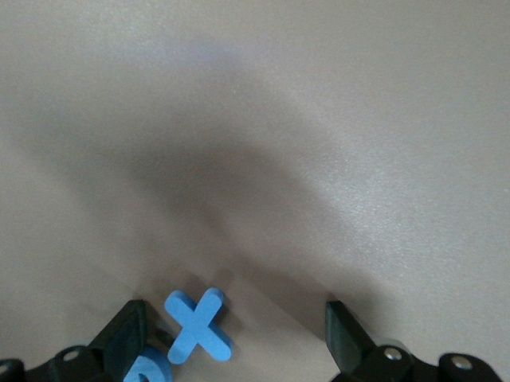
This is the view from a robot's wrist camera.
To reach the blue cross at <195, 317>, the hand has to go left.
